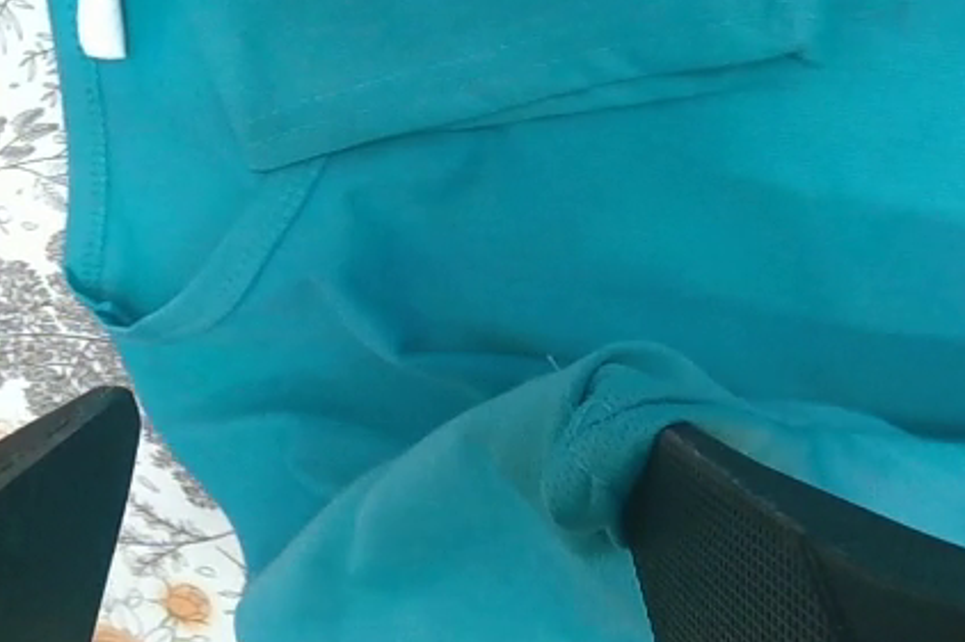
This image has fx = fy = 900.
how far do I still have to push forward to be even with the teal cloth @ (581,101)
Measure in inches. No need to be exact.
4 inches
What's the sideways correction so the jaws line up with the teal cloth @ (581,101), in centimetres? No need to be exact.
Right by 5 centimetres
